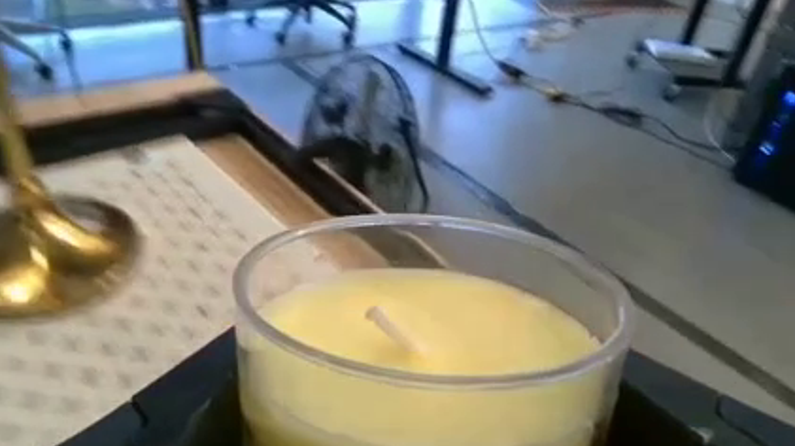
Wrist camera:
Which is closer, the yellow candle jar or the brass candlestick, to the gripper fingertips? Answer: the yellow candle jar
